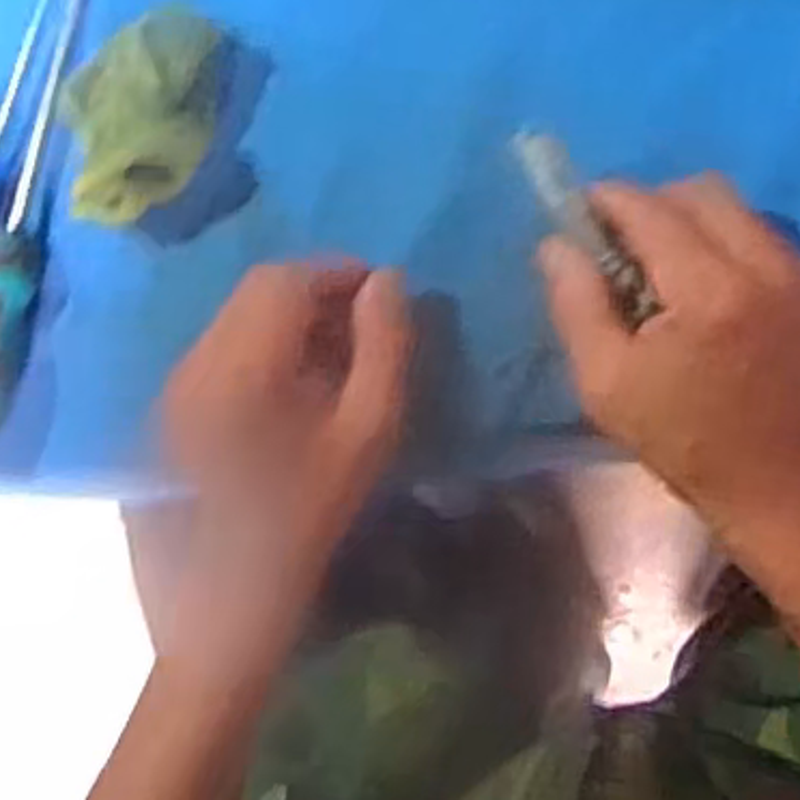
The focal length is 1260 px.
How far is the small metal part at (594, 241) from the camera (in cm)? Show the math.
Edge pixels: (523, 131), (644, 321)
True span ≈ 8.6 cm
Span in the image = sqrt((644 - 523)^2 + (321 - 131)^2) = 225 px
Depth = focal length * true span / span in the image = 1260 * 8.6 / 225 = 48.2 cm
